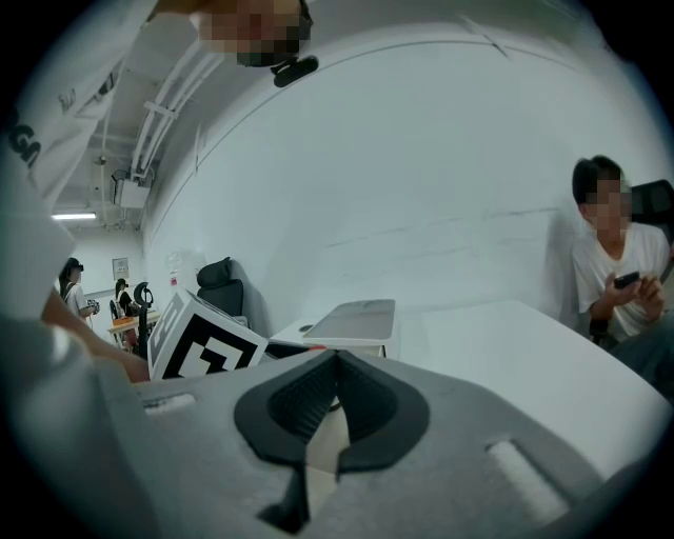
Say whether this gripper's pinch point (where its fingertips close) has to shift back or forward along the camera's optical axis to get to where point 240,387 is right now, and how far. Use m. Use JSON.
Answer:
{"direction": "back", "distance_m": 0.054}

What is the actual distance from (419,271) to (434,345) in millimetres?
281

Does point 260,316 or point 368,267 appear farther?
point 260,316

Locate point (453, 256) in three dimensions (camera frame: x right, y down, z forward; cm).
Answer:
(40.4, -4.5, 48.8)

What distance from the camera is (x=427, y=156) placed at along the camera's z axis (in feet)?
1.57

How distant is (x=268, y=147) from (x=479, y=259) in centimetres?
114.3

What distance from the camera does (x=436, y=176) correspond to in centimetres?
47.7

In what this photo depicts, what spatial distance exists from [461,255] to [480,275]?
0.10 metres

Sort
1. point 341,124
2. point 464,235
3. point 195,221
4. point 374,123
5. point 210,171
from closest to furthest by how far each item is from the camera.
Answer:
point 464,235
point 374,123
point 341,124
point 210,171
point 195,221

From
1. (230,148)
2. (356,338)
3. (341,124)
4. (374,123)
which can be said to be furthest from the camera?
(230,148)

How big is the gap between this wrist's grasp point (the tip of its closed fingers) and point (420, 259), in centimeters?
52.9

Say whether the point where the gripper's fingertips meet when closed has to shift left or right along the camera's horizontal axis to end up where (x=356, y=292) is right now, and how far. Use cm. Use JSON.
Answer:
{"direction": "right", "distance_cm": 8.0}

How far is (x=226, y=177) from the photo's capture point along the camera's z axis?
0.88 meters

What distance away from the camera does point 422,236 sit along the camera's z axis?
0.52 metres

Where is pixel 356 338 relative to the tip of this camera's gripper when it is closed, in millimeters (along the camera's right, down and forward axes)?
(41, 78, 179)

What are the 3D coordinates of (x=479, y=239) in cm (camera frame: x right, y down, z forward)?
(49.6, -10.4, 44.5)

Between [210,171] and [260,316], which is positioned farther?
[210,171]

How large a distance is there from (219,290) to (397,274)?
3.292 feet

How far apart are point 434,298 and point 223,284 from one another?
1095mm

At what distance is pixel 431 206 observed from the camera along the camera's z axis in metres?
0.50

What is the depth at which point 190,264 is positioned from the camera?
37.96 inches

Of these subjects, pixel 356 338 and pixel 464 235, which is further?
pixel 464 235

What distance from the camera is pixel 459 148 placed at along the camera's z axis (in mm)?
426

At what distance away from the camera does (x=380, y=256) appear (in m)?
0.58

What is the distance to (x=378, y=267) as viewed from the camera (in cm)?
59.1

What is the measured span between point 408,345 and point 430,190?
52.2 centimetres

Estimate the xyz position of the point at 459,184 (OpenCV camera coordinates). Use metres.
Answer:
(0.436, -0.304, 0.450)
